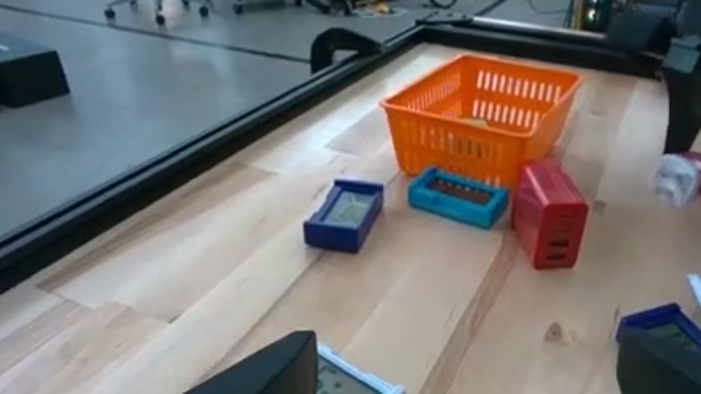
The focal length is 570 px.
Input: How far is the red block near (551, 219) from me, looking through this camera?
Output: 31.3 cm
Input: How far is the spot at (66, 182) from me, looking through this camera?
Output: 227.4 cm
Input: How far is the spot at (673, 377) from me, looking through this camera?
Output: 8.0 cm
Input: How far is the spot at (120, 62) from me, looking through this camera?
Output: 352.9 cm
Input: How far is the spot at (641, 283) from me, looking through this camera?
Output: 31.2 cm
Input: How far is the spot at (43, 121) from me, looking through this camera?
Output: 279.6 cm
